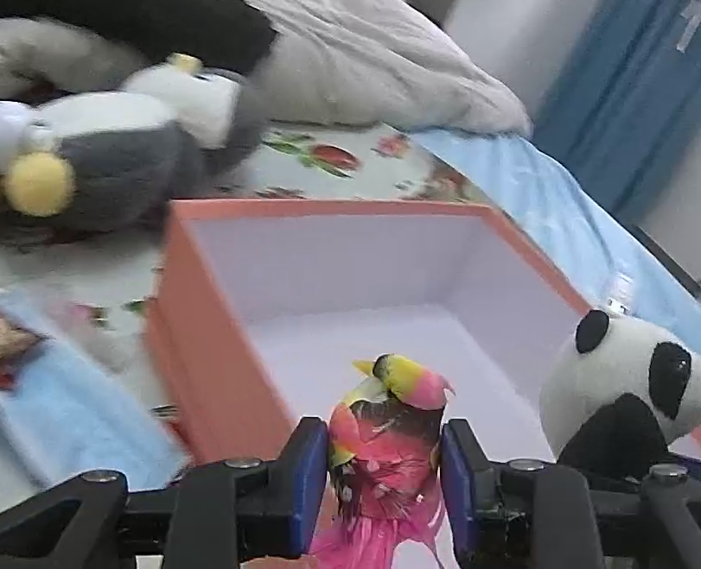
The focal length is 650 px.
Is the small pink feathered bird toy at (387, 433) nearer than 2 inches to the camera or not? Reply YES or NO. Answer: NO
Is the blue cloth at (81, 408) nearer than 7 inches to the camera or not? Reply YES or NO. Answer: NO
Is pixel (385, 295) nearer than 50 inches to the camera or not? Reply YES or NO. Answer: YES
